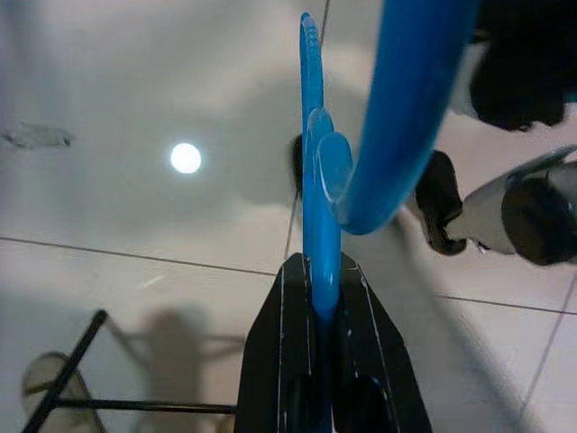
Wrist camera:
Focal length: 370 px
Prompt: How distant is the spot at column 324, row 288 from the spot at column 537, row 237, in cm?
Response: Around 35.1 centimeters, point to point.

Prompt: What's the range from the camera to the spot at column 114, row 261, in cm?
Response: The spot at column 114, row 261 sits about 68.5 centimeters away.

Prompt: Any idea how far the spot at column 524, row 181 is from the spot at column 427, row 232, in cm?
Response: The distance is about 30.4 centimeters.

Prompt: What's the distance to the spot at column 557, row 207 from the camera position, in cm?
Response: Its depth is about 32.0 centimeters.

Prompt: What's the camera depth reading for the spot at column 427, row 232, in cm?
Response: Somewhere near 64.5 centimeters.

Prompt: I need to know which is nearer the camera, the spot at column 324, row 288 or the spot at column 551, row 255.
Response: The closer one is the spot at column 324, row 288.

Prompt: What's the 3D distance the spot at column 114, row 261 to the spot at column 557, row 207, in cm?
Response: Just about 67.4 centimeters.

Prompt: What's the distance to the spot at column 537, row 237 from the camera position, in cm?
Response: 34.3 centimeters from the camera.

